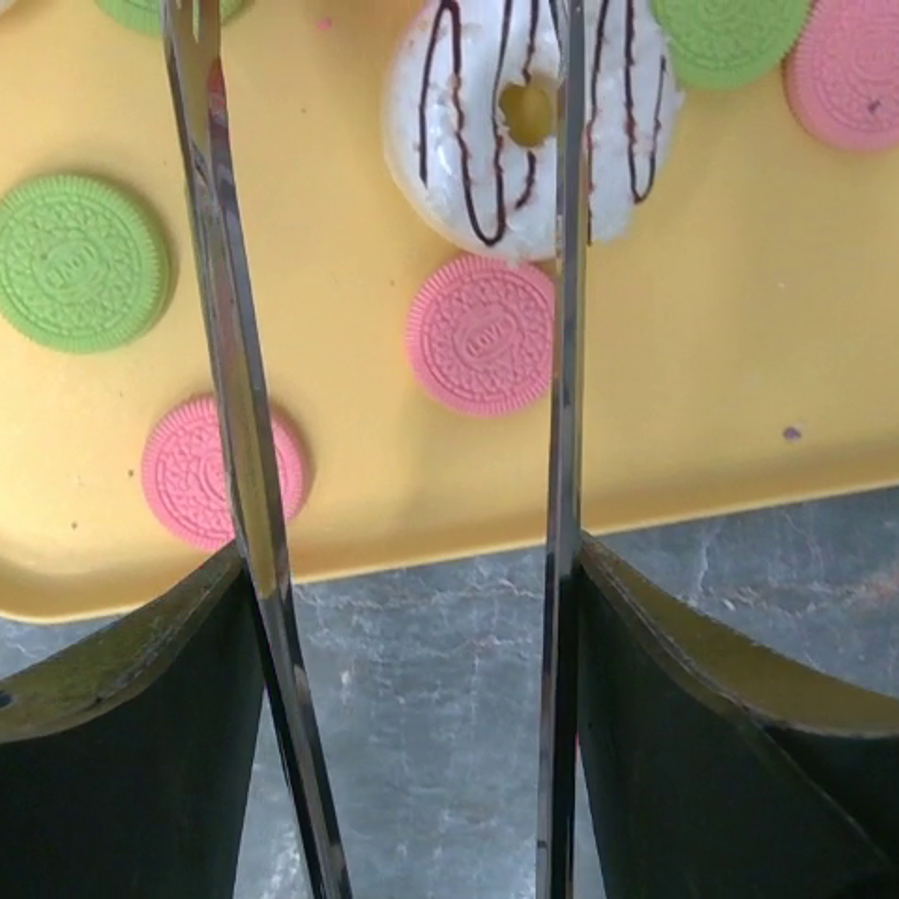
the white chocolate-striped donut seen at (515, 113) approach depth from the fingertips (cm) ... 9.0
tool tip to the yellow tray seen at (759, 375) along axis (cm) ... 8.0
sideways offset of the white chocolate-striped donut seen at (515, 113) from fingertips (cm; use signs: + is right) ... 2.3
left or right from the fingertips to the yellow tray seen at (759, 375) ... right
